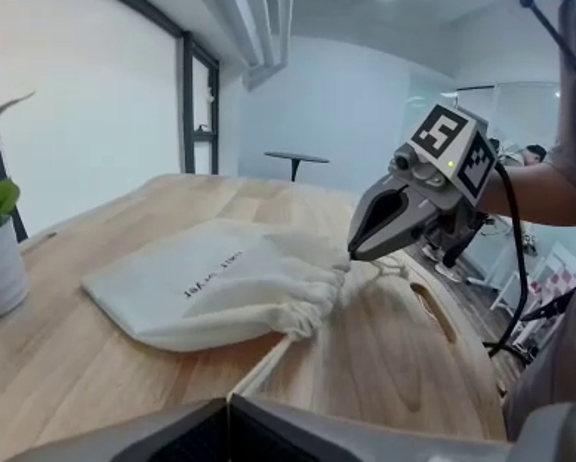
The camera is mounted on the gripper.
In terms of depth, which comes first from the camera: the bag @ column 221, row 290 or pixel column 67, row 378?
Pixel column 67, row 378.
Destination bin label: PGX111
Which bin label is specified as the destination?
PGX111
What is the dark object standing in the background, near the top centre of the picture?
A small round table.
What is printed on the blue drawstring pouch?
The pouch is white, not blue, with dark lettering.
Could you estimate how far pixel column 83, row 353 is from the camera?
Roughly 11.7 cm.
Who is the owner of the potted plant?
The photo cannot show that.
